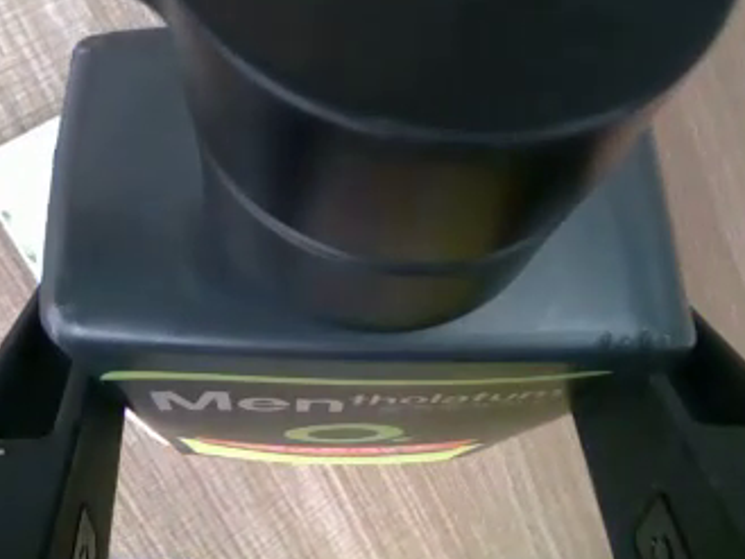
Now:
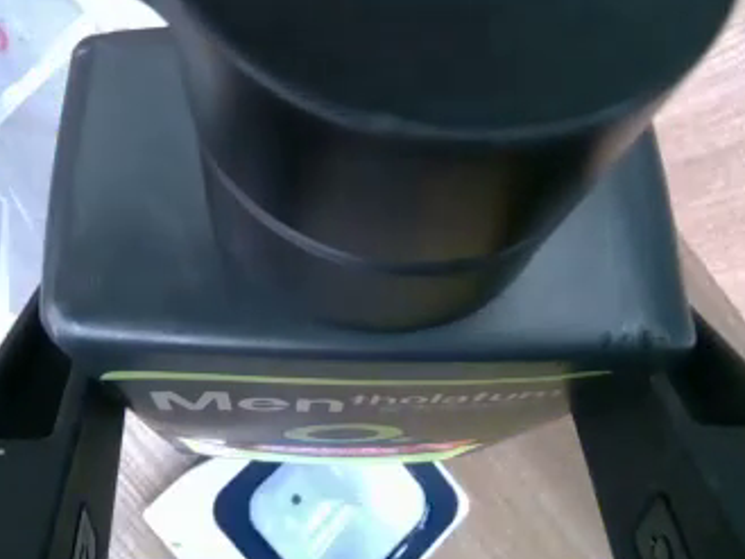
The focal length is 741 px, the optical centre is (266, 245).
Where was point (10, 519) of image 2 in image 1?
on the gripper
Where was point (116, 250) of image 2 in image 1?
moved
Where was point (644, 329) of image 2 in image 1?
on the gripper
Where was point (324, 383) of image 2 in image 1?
on the gripper
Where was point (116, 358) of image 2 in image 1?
on the gripper
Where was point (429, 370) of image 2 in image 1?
on the gripper
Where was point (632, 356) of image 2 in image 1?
on the gripper
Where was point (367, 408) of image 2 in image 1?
on the gripper
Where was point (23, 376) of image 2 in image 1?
on the gripper
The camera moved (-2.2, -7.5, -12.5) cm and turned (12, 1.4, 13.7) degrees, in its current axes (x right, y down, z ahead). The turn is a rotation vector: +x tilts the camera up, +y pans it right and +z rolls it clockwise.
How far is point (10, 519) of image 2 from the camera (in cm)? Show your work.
Match in image 1: it moves with the camera, so can't triangulate
Estimated depth ≈ 7.4 cm
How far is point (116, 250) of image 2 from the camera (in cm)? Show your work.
Match in image 1: it moved, so can't triangulate
Estimated depth ≈ 7.9 cm
